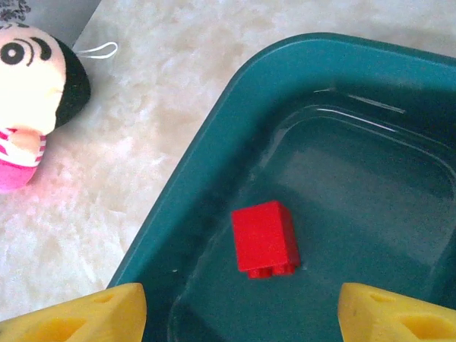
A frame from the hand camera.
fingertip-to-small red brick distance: 4 inches
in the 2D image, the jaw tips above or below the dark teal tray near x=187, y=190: below
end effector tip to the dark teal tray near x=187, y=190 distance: 4 inches
